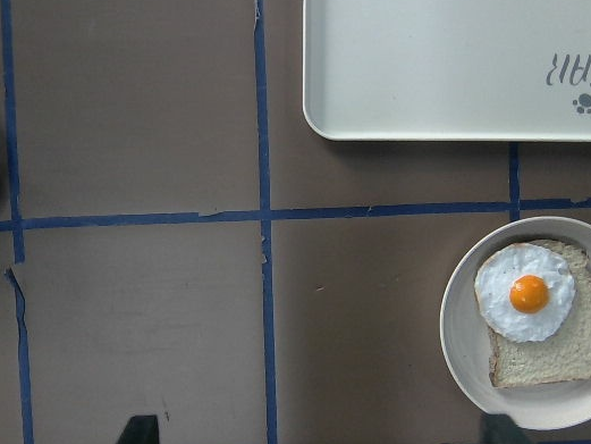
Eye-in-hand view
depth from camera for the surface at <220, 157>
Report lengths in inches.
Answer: 19.9
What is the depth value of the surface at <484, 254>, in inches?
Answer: 20.1
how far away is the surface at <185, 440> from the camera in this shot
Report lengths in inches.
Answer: 20.1
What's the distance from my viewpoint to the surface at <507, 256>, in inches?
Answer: 19.4
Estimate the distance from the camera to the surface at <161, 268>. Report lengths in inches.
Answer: 19.9
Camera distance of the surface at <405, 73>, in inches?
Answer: 20.0
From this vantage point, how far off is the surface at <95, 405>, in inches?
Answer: 19.9
